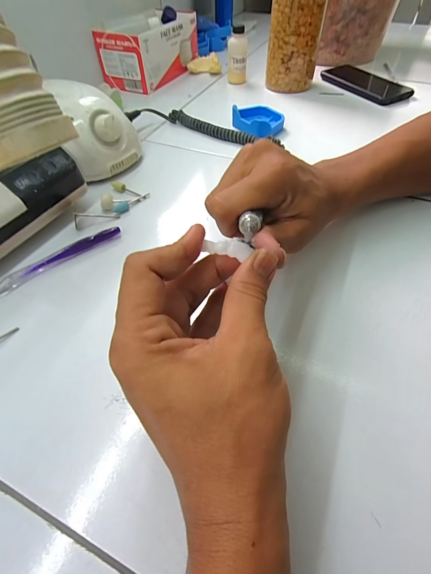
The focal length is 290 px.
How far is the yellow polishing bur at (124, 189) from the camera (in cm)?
35.2
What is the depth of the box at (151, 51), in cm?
58.1
